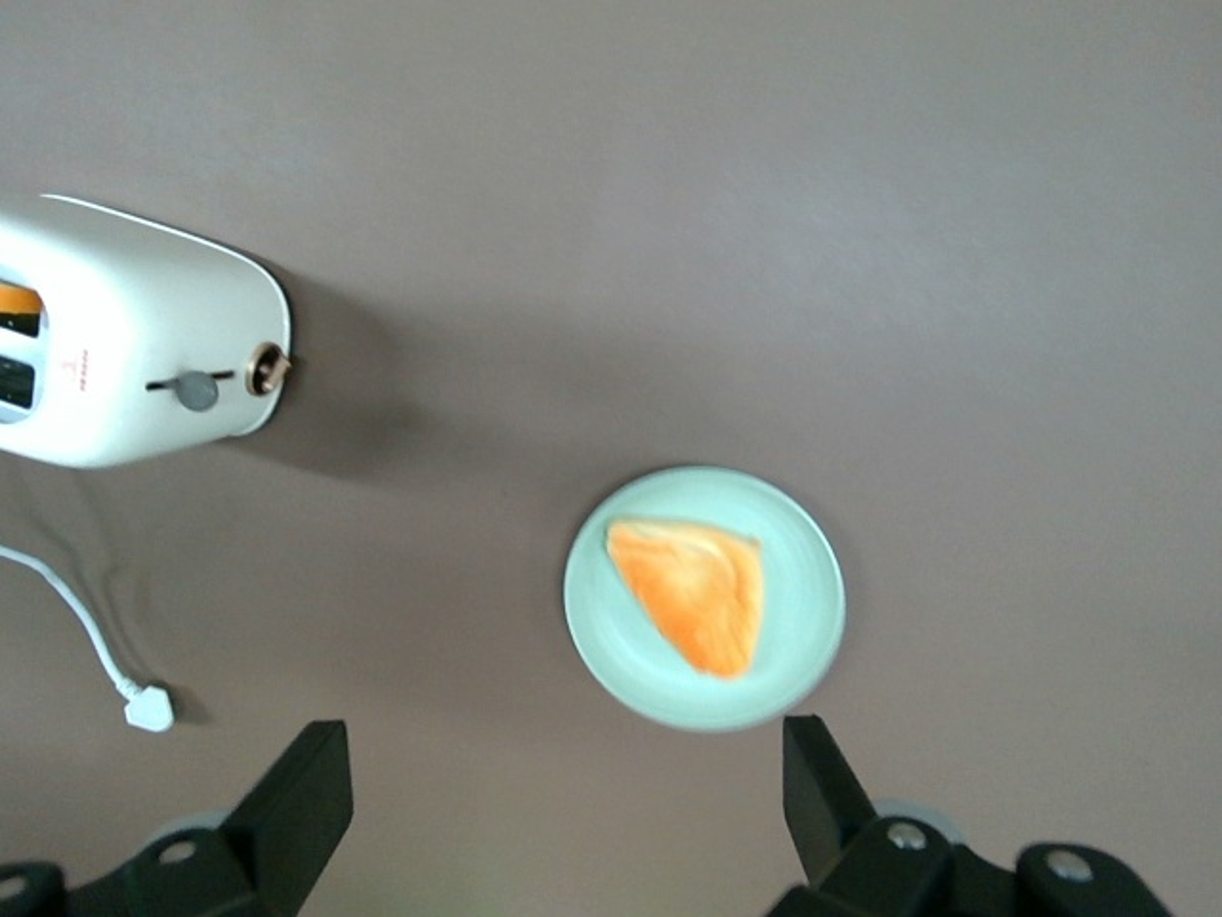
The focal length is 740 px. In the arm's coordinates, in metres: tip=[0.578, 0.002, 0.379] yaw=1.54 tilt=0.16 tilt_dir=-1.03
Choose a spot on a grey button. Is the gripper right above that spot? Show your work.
Grey button: pixel (195, 394)
Going straight down, the gripper lands at: (682, 418)
Gap right in the image: about -0.276 m
Gap up in the image: about 0.036 m
Image right, in the arm's axes = (cos(yaw), sin(yaw)) = (cos(1.54), sin(1.54)) = (0.031, 1.000)
Image up, in the arm's axes = (-sin(yaw), cos(yaw)) = (-1.000, 0.031)
Move = gap right * image right + gap up * image up = -0.276 * (0.031, 1.000) + 0.036 * (-1.000, 0.031) = (-0.045, -0.275) m
Goal = tip + move = (0.578, 0.002) + (-0.045, -0.275) = (0.533, -0.273) m
Length of the move = sqrt((-0.045)^2 + (-0.275)^2) = 0.279 m
Lined up (within 0.02 m)? 0.279 >= 0.02, so no
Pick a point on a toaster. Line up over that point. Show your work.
Toaster: pixel (136, 337)
Going straight down, the gripper lands at: (682, 418)
Gap right in the image: about -0.288 m
Gap up in the image: about 0.070 m
Image right, in the arm's axes = (cos(yaw), sin(yaw)) = (cos(1.54), sin(1.54)) = (0.031, 1.000)
Image up, in the arm's axes = (-sin(yaw), cos(yaw)) = (-1.000, 0.031)
Move = gap right * image right + gap up * image up = -0.288 * (0.031, 1.000) + 0.070 * (-1.000, 0.031) = (-0.079, -0.286) m
Goal = tip + move = (0.578, 0.002) + (-0.079, -0.286) = (0.499, -0.284) m
Length of the move = sqrt((-0.079)^2 + (-0.286)^2) = 0.297 m
Lined up already (within 0.02 m)? 0.297 >= 0.02, so no
